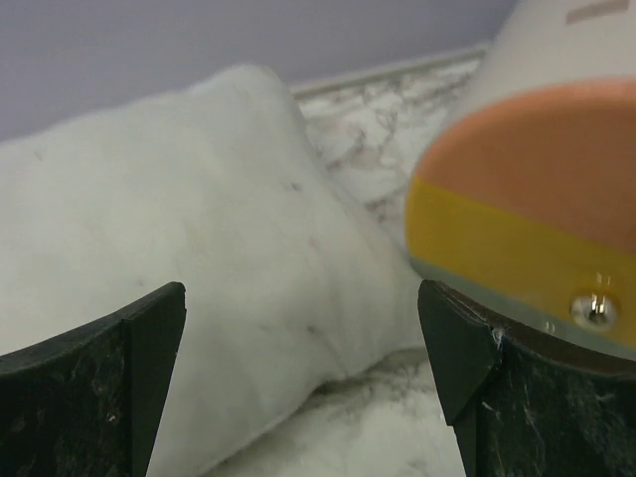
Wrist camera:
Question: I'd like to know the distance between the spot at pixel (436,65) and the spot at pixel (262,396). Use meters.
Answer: My estimate is 0.488 m.

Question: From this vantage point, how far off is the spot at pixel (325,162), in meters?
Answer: Close to 0.468 m.

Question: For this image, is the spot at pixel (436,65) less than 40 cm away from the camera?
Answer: No

